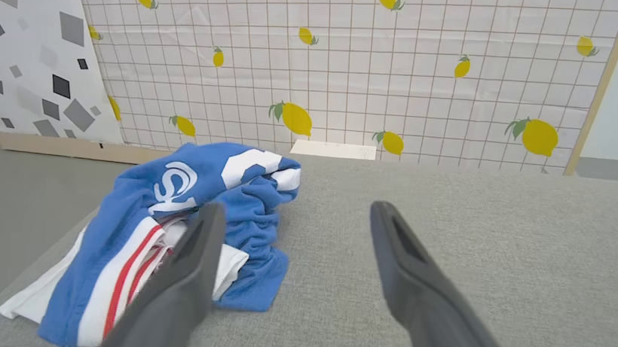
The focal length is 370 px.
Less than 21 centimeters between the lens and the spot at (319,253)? no
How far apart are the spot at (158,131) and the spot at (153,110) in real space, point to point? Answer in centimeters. 6.9 centimeters
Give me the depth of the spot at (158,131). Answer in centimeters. 110.0 centimeters
